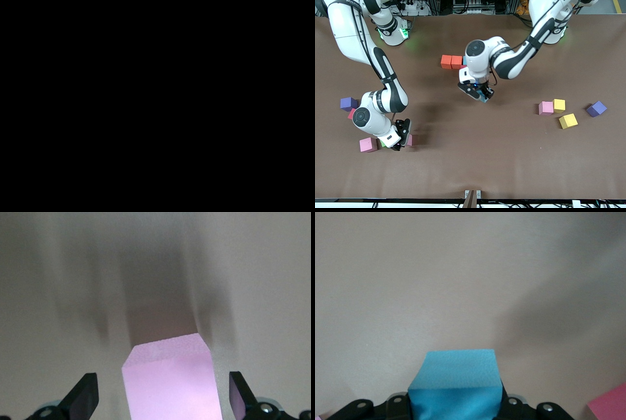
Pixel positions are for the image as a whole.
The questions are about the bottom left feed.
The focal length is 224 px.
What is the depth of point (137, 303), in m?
0.204
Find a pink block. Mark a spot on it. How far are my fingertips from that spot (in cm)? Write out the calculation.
Where the fingertips would meet: at (164, 375), depth ≈ 16.4 cm
Pink block: at (169, 386), depth ≈ 14.5 cm
Forward = object depth - fingertip depth = 14.5 - 16.4 = -1.9 cm
Right of the fingertips ≈ 0.4 cm
Down from the fingertips ≈ 0.0 cm
Total distance = sqrt(forward^2 + right^2 + down^2) = sqrt((-1.9)^2 + 0.4^2 + 0.0^2) = 1.9 cm
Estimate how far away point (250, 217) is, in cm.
20.9
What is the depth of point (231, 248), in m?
0.208
